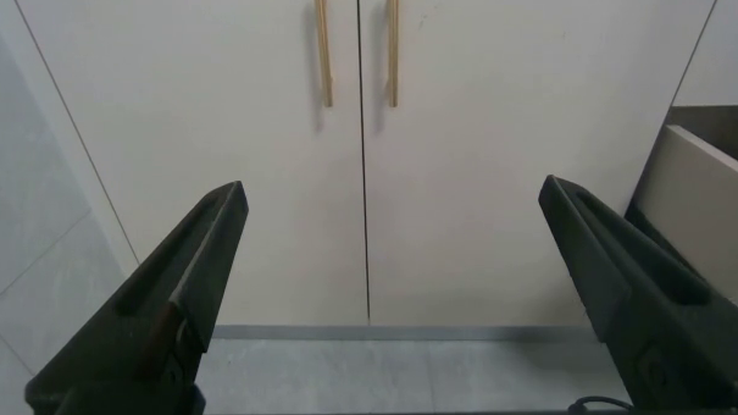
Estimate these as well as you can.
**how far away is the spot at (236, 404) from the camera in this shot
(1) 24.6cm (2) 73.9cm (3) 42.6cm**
(2)

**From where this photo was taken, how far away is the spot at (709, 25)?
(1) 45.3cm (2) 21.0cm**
(1)

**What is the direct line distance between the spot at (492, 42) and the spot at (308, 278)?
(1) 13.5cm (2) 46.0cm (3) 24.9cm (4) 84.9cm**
(2)

